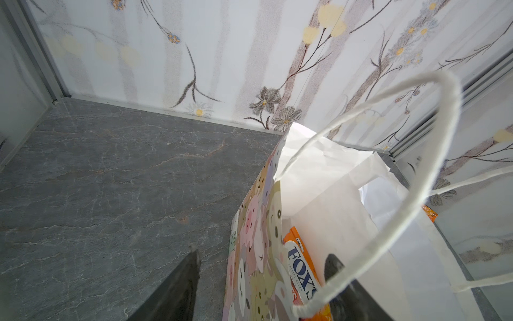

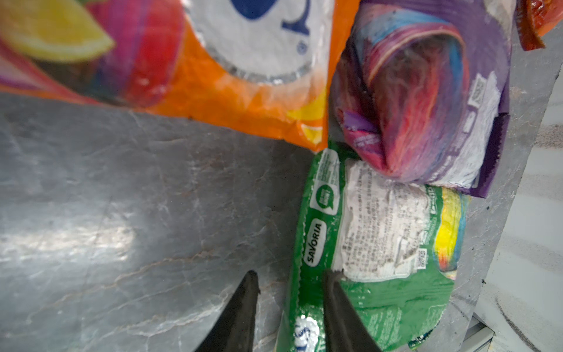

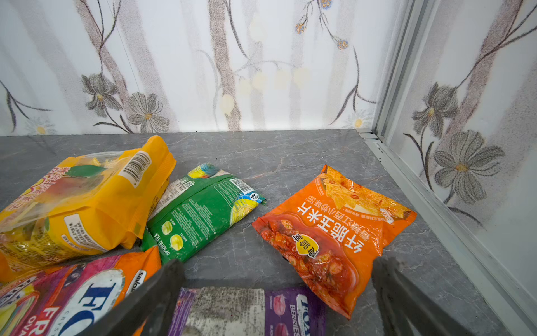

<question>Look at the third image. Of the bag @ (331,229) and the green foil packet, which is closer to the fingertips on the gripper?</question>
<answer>The bag.</answer>
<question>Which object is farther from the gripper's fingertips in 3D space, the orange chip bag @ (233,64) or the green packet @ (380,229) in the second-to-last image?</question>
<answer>The orange chip bag.</answer>
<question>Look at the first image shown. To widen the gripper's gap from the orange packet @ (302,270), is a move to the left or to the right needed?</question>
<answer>Left.</answer>
